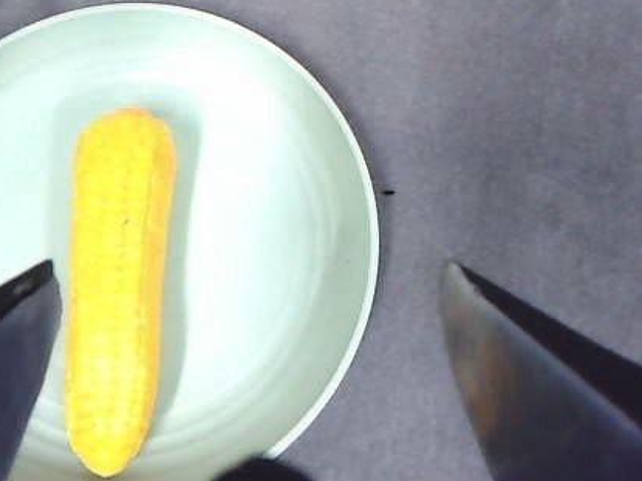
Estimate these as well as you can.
[request] how big is the corn lengthwise
[reply] 13.7 cm
[request] Is the plate nearer to the camera than the corn, or the other way round?
[reply] The corn
[request] Would a 4.6 cm slot accommodate the corn widthwise?
[reply] Yes
